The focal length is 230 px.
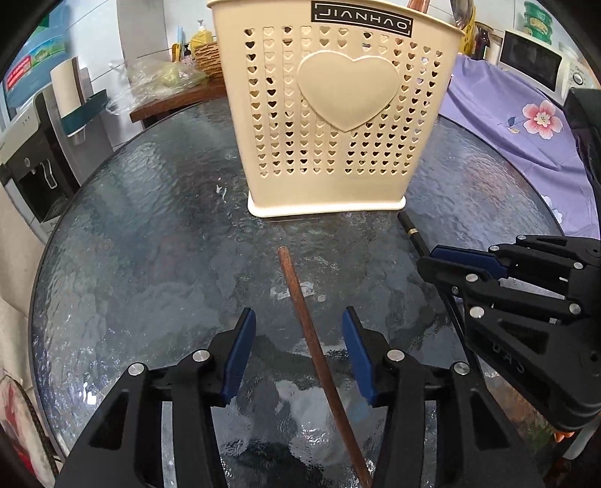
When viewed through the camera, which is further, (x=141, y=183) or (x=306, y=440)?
(x=141, y=183)

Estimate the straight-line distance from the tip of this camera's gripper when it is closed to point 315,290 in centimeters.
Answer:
1.8

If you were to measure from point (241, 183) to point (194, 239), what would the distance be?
73 mm

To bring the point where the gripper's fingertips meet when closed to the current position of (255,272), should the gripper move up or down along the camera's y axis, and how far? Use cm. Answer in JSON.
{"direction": "up", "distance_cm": 2.2}

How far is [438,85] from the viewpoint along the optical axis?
92 mm

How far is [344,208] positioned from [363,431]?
156mm

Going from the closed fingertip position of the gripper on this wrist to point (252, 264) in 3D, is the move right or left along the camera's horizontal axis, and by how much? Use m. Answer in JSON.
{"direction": "left", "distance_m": 0.032}

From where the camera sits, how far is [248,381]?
0.355ft

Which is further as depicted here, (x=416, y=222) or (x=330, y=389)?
(x=416, y=222)

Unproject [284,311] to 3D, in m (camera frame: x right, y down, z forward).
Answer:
(-0.010, 0.035, 0.133)

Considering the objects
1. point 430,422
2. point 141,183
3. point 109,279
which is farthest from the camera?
point 141,183

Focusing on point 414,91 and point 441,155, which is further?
point 441,155

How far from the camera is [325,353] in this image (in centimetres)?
11.9

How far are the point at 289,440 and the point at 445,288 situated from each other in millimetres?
119

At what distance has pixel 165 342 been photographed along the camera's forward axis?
4.65 inches

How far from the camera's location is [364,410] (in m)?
0.098

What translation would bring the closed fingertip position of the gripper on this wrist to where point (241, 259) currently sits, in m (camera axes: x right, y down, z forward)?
(-0.040, -0.030, 0.024)

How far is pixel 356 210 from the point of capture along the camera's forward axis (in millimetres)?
178

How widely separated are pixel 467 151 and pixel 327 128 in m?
0.320

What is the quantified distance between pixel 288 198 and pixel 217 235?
0.061 meters

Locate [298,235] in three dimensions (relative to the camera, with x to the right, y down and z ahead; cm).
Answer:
(-0.2, -1.3, 16.7)

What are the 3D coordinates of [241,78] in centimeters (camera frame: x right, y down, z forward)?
(-3.0, -8.8, 8.9)

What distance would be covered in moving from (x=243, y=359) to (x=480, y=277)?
12.4 centimetres

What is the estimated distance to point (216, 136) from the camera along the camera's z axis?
275mm

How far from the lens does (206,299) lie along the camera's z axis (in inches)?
5.39

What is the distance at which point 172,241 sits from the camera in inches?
6.50

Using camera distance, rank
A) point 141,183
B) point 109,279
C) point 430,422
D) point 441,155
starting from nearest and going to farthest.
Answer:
1. point 430,422
2. point 109,279
3. point 141,183
4. point 441,155
